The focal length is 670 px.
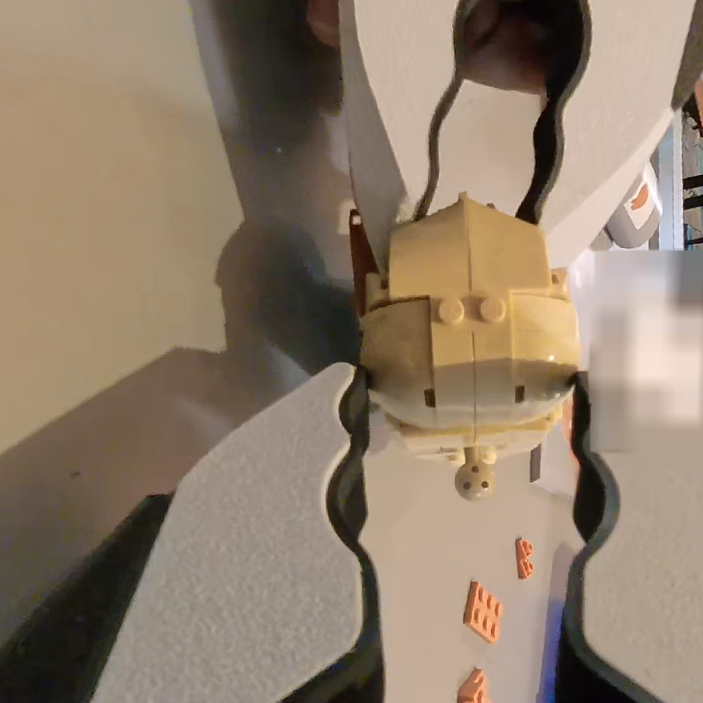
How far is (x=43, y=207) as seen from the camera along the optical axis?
13.1cm

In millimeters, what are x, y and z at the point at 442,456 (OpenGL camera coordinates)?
(23, -26, -160)

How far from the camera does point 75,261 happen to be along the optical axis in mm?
134

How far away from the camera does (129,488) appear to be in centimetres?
13.5

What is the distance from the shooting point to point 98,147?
0.465ft

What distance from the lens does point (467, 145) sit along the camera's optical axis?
0.278m

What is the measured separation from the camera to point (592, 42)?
0.472 ft

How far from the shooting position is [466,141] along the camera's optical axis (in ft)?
0.915

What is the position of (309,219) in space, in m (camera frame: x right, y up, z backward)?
(-0.008, 0.034, -0.189)

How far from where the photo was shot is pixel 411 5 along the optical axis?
5.60 inches

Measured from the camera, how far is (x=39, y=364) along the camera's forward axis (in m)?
0.126

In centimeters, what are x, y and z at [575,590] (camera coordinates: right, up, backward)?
(2.6, -2.8, -7.3)
